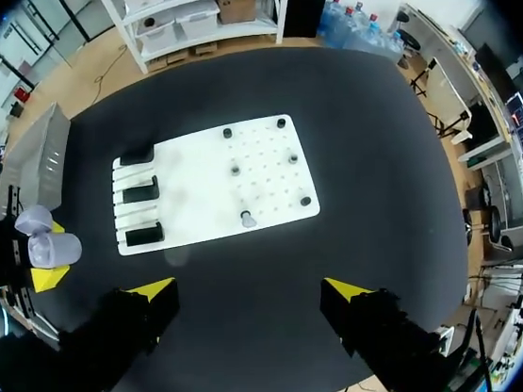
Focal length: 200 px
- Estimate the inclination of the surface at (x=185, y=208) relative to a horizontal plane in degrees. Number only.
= 1
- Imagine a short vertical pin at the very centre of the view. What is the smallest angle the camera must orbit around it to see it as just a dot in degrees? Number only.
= 13
